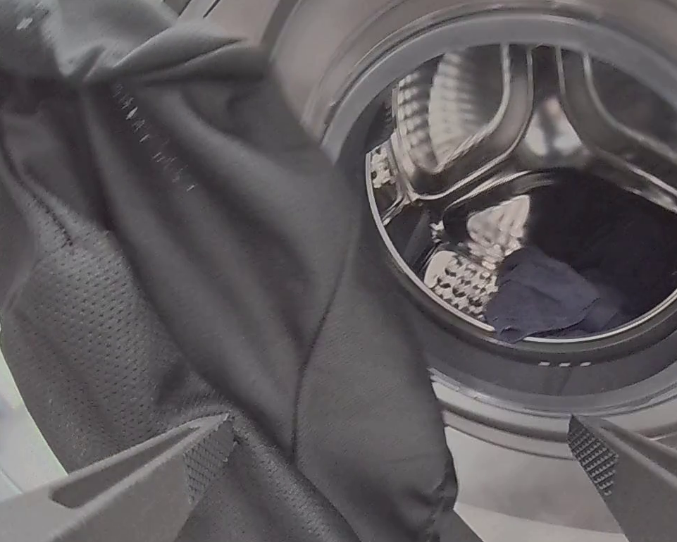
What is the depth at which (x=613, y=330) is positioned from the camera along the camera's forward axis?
27.8 centimetres

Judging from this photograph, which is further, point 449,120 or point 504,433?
point 449,120

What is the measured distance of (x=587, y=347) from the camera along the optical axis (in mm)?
293

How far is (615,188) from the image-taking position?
1.250 feet

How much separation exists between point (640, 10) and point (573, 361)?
291 millimetres

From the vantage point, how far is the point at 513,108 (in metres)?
0.398

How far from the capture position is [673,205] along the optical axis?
0.348 metres

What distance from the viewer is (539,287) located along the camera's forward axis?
363mm

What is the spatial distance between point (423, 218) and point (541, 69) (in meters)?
0.285

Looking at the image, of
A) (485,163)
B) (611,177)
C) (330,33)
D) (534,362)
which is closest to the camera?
(330,33)

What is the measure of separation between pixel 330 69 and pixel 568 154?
13.51 inches

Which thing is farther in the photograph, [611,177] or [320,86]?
[611,177]

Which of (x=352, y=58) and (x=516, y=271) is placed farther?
(x=516, y=271)

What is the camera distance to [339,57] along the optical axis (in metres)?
0.207

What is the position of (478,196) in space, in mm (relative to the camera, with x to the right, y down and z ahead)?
(213, -113, 524)

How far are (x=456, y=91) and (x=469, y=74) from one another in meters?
0.033

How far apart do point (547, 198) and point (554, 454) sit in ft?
1.096

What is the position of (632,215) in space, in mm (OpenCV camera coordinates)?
(387, -67, 387)

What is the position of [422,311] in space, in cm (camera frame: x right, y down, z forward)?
(8.7, 4.3, 37.9)

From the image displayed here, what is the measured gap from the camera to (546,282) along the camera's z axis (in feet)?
1.174

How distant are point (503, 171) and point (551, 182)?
0.069 meters

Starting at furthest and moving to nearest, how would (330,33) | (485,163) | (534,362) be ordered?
(485,163)
(534,362)
(330,33)

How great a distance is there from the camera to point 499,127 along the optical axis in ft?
1.405
